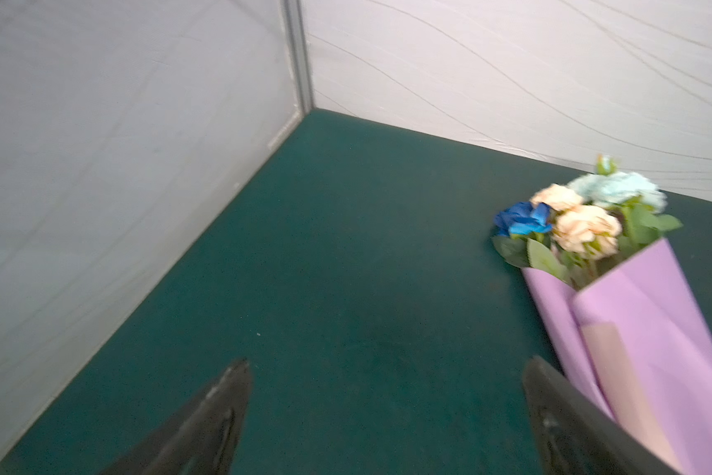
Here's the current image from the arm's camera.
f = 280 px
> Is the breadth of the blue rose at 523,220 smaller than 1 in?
Nope
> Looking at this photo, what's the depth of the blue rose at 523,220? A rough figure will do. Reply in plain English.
From where the picture was taken, the blue rose at 523,220 is about 38 cm away.
